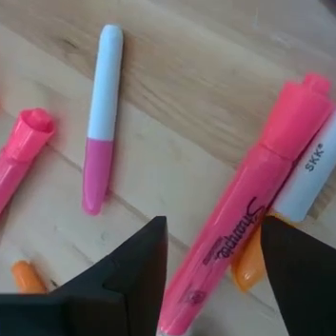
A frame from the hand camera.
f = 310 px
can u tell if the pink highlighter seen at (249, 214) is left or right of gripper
Right
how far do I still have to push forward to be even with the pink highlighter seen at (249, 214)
0.3 inches
